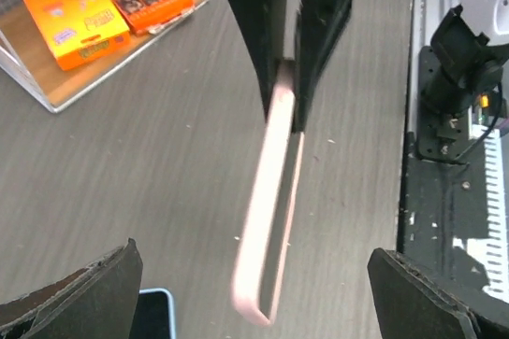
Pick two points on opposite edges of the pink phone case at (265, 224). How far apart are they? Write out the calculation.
True span ≈ 13.2 cm
Edge pixels: (249, 320), (292, 78)
Span in pixels = √((292 - 249)² + (320 - 78)²) = 246 px
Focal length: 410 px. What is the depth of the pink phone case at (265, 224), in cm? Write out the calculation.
Distance = focal length × true span / span in pixels = 410 × 13.2 / 246 = 22.0 cm
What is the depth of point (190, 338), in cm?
44.0
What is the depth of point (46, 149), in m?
0.52
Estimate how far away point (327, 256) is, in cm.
48.4
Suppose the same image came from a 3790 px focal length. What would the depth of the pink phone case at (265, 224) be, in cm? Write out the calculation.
Distance = focal length × true span / span in pixels = 3790 × 13.2 / 246 = 203.4 cm
